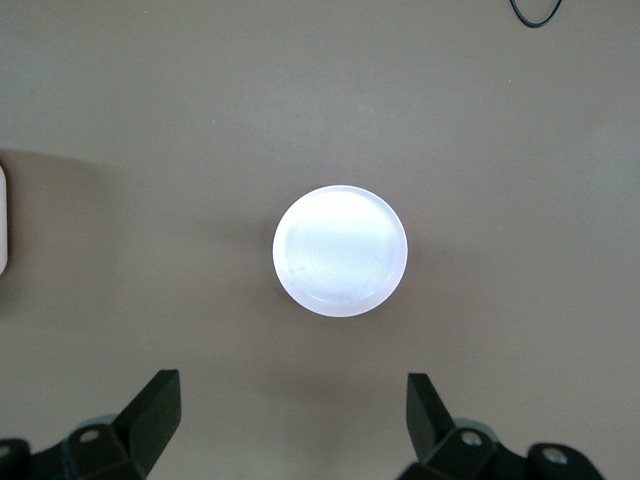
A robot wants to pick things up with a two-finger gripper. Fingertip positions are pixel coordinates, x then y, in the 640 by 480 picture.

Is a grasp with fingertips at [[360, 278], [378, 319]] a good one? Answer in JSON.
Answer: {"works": true}

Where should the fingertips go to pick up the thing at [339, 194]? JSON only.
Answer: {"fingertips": [[310, 321], [325, 278]]}

